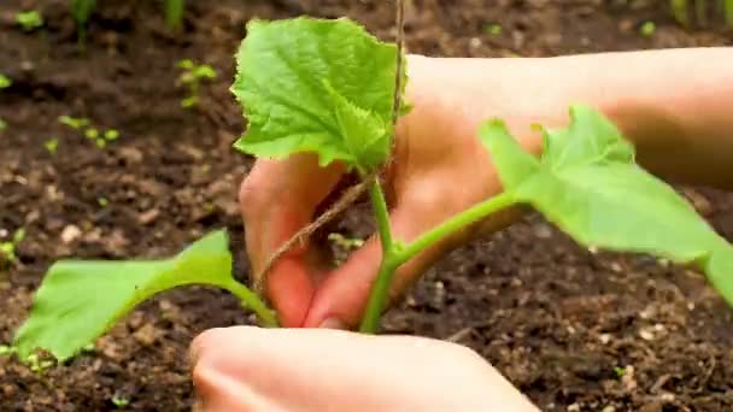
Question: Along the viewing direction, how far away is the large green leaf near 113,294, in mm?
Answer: about 702 mm

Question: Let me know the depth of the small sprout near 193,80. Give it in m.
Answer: about 1.14 m

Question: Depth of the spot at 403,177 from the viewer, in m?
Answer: about 0.78 m

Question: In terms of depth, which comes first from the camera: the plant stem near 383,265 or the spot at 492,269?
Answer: the plant stem near 383,265

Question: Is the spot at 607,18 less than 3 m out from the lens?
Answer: yes

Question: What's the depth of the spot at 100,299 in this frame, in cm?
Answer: about 70 cm

